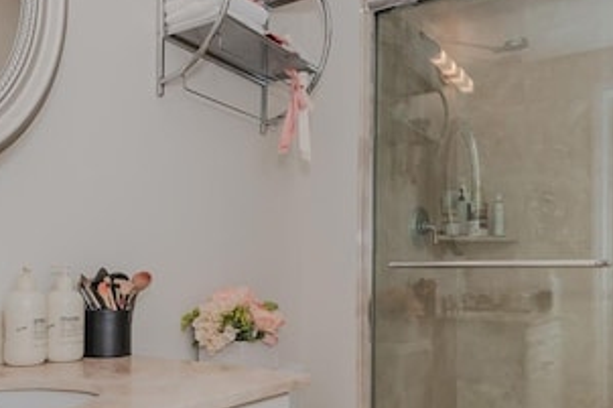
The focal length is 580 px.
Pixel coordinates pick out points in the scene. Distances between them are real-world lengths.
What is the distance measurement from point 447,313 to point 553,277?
402mm

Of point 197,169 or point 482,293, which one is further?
point 482,293

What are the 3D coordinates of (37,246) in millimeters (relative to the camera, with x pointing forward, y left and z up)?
(1187, 549, -91)

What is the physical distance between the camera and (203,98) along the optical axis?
1682 millimetres

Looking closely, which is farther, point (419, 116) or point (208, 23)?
point (419, 116)

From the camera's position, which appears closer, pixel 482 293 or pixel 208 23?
pixel 208 23

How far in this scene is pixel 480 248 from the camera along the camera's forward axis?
198 centimetres

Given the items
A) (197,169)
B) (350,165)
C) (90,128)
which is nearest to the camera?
(90,128)

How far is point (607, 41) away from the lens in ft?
5.84

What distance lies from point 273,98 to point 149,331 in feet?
2.95

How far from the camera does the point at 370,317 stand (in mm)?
1896

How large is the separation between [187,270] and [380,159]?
0.79 meters

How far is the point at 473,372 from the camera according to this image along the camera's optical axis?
6.64 ft

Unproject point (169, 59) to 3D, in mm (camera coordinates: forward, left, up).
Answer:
(1582, 359, 370)

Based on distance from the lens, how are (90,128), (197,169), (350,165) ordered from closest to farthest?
(90,128) → (197,169) → (350,165)

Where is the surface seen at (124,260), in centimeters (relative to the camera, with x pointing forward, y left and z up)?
(138, 43, -14)

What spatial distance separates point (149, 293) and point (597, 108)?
1.40m

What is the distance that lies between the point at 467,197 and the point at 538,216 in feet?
0.85

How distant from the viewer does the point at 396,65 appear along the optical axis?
81.6 inches

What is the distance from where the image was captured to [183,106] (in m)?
1.61

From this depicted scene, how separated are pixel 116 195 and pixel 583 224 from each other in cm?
134

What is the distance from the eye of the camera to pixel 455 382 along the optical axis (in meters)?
2.04

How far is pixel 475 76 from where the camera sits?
2.04 m
